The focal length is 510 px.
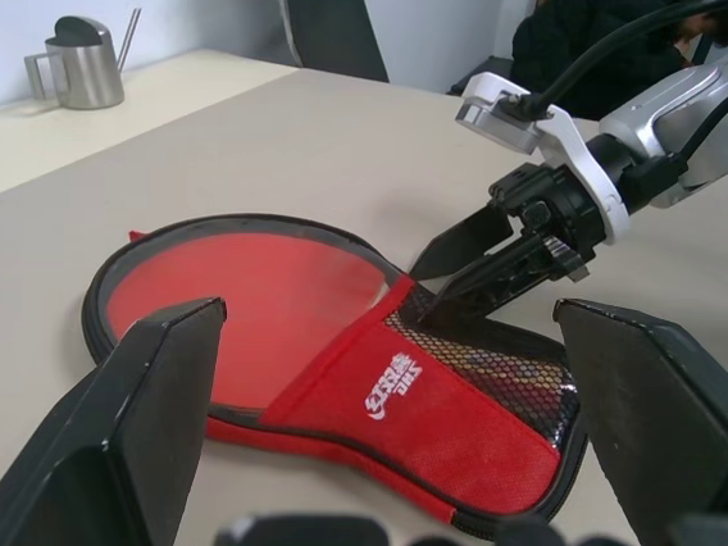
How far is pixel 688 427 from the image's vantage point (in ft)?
0.22

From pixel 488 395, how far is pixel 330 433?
0.07 m

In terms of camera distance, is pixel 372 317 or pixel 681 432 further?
pixel 372 317

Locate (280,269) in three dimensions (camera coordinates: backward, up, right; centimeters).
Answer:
(-31.0, 0.2, -5.2)

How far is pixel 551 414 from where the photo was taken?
0.727 ft

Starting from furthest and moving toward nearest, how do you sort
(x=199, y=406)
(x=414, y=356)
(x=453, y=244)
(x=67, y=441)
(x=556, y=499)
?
(x=453, y=244) → (x=414, y=356) → (x=556, y=499) → (x=199, y=406) → (x=67, y=441)

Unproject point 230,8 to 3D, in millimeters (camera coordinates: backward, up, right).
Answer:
(-862, 460, -233)

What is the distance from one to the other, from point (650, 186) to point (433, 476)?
0.573ft

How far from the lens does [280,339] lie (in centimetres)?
26.0

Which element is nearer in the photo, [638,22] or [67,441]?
[67,441]

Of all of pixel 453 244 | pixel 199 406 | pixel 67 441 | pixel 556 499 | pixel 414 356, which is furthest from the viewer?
pixel 453 244

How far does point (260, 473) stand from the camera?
210 mm

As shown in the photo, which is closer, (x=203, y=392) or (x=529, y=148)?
(x=203, y=392)

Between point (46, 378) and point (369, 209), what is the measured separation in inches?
9.67

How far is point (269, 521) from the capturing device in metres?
0.05

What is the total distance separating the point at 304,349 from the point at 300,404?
1.47 inches

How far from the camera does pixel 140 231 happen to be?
0.36m

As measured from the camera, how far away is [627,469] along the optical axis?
80 mm

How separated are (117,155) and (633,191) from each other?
0.44 meters

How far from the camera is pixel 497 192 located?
10.89 inches

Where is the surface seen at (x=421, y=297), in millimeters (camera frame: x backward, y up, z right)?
(-283, -14, 31)

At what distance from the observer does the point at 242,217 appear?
35.0 cm

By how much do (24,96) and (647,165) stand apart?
0.69 m
